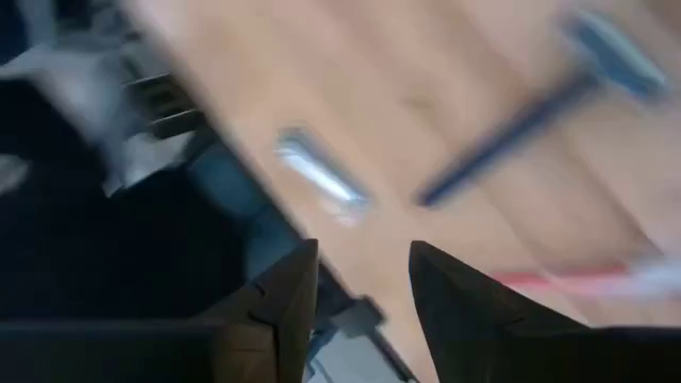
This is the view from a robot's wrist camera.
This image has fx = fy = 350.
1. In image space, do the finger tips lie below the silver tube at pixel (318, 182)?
Yes.
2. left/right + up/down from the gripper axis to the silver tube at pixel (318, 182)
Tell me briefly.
Move the gripper 2.4 cm left and 2.3 cm down.
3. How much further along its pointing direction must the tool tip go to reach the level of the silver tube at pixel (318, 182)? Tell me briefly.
I'd say 13.7 cm.
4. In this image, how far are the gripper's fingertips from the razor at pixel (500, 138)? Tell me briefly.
roughly 9.4 cm
